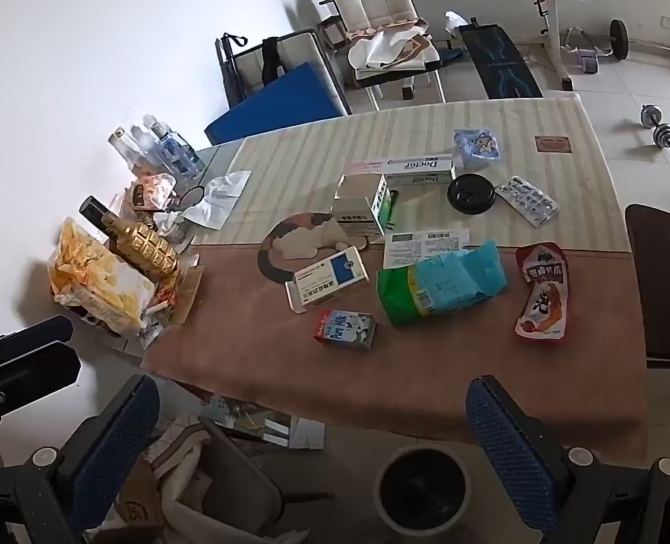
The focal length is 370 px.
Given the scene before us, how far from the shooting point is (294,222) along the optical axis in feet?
2.399

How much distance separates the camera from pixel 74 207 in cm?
75.3

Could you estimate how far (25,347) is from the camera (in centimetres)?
15.9

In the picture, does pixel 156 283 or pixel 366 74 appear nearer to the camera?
pixel 156 283

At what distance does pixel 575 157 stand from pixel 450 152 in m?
0.257

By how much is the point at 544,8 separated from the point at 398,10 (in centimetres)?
93.4

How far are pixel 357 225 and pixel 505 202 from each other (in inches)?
10.39

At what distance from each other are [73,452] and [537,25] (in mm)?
2769

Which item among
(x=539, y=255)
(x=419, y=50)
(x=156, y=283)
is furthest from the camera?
(x=419, y=50)

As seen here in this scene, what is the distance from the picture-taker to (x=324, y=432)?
120.0 centimetres

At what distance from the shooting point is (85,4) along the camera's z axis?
2.149 ft

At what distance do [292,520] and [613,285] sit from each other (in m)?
1.195

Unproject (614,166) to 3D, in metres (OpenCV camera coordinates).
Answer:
(1.257, -0.465, 1.236)

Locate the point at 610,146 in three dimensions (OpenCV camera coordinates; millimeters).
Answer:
(1316, -587, 1295)

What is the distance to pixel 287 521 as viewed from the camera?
41.92 inches

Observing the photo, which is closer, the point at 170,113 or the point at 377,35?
the point at 170,113

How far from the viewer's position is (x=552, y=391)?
1.314ft

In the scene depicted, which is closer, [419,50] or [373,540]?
[373,540]

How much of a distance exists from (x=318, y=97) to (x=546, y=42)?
5.911 ft

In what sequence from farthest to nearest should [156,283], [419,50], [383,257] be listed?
[419,50], [156,283], [383,257]

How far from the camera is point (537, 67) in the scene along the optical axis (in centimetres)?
179.6

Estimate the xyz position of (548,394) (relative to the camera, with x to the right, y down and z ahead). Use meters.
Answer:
(0.281, 0.158, 0.402)

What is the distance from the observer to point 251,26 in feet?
4.471
